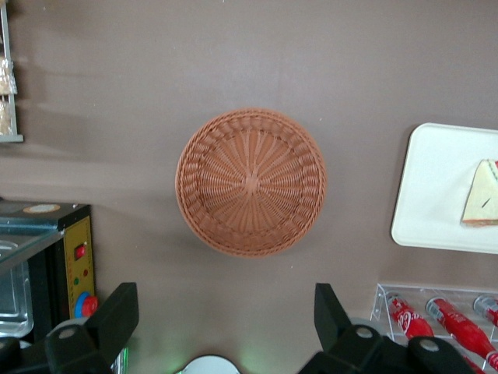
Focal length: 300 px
Looking at the basket, how wide is it?
1. 0.410 m
2. 0.291 m
Answer: 2
